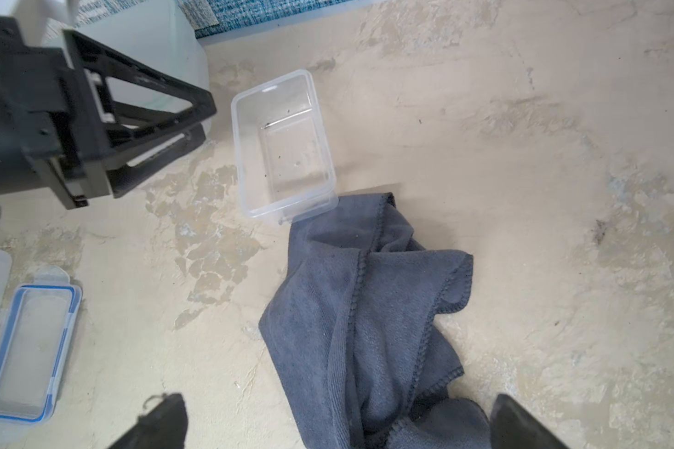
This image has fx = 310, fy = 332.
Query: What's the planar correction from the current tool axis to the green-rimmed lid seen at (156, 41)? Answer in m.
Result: Move 0.195m to the left and 0.119m up.
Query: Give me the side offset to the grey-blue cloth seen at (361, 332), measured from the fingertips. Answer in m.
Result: Approximately 0.014m to the right.
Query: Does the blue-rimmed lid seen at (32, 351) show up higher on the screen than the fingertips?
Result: Yes.
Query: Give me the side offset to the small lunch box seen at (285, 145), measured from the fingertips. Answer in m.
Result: Approximately 0.063m to the left.
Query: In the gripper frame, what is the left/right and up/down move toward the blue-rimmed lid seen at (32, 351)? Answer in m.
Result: Shift 0.349m to the left and 0.172m down.
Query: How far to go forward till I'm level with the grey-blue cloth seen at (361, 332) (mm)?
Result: Estimated 109mm.
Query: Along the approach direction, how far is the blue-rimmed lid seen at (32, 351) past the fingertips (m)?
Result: 0.197m ahead.
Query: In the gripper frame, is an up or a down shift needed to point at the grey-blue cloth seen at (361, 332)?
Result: It's down in the gripper's frame.
